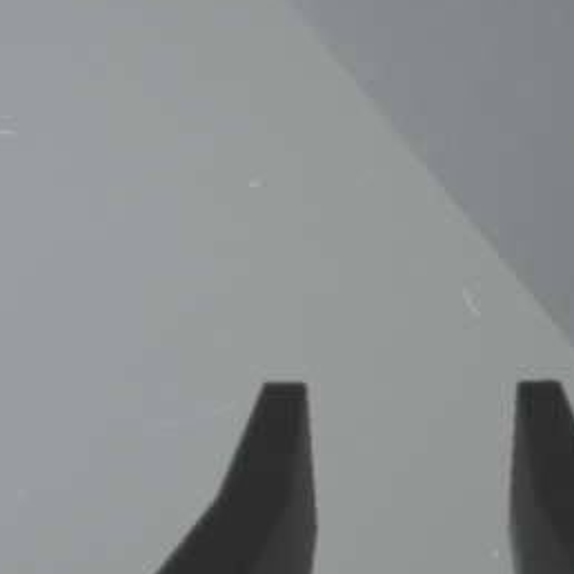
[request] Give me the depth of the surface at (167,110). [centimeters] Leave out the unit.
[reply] 18.4
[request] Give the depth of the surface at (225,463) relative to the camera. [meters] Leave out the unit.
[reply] 0.222
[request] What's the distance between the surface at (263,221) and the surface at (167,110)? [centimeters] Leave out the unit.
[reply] 2.9
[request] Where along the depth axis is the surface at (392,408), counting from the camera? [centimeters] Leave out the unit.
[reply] 21.0
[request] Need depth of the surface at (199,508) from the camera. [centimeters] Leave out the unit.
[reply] 23.0
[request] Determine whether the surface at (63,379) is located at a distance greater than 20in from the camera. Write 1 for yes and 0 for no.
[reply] 0
